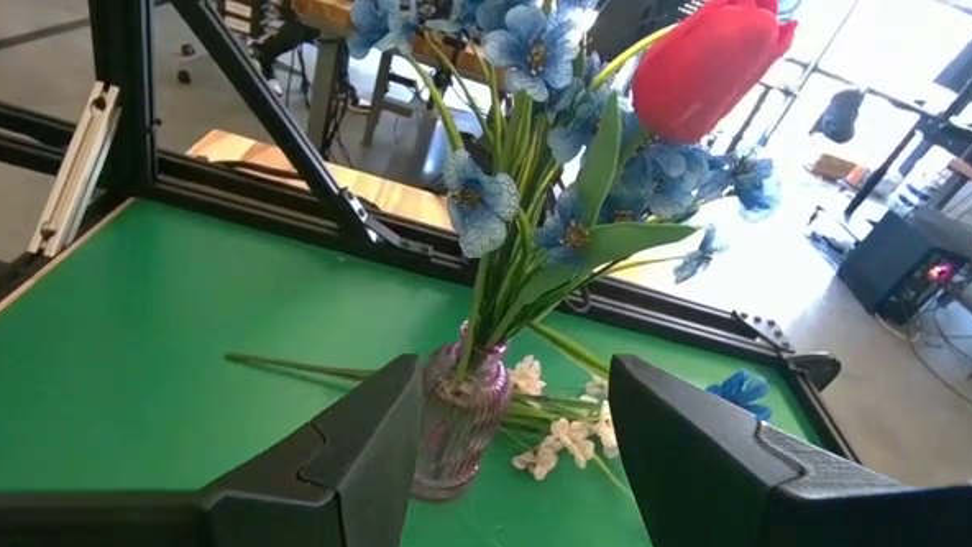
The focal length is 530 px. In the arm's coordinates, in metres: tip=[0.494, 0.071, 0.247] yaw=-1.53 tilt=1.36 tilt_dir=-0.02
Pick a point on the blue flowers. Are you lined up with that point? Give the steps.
Blue flowers: at (522, 58)
Going straight down, the gripper lands: below the image
Error right in the image ≈ -0.008 m
Error up in the image ≈ 0.124 m
Image right, in the arm's axes = (cos(yaw), sin(yaw)) = (cos(-1.53), sin(-1.53)) = (0.041, -0.999)
Image up, in the arm's axes = (-sin(yaw), cos(yaw)) = (0.999, 0.041)
Move = error right × image right + error up × image up = -0.008 × (0.041, -0.999) + 0.124 × (0.999, 0.041) = (0.124, 0.013) m
Goal = tip + move = (0.494, 0.071) + (0.124, 0.013) = (0.618, 0.084) m
Distance to move = √(0.124² + 0.013²) = 0.125 m
Lined up (within 0.02 m)? 0.125 ≥ 0.02, so no
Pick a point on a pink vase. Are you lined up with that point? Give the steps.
Pink vase: at (457, 418)
Going straight down, the gripper lands: below the image
Error right in the image ≈ 0.024 m
Error up in the image ≈ 0.139 m
Image right, in the arm's axes = (cos(yaw), sin(yaw)) = (cos(-1.53), sin(-1.53)) = (0.041, -0.999)
Image up, in the arm's axes = (-sin(yaw), cos(yaw)) = (0.999, 0.041)
Move = error right × image right + error up × image up = 0.024 × (0.041, -0.999) + 0.139 × (0.999, 0.041) = (0.140, -0.018) m
Goal = tip + move = (0.494, 0.071) + (0.140, -0.018) = (0.634, 0.053) m
Distance to move = √(0.140² + (-0.018)²) = 0.141 m
Lined up (within 0.02 m)? 0.141 ≥ 0.02, so no
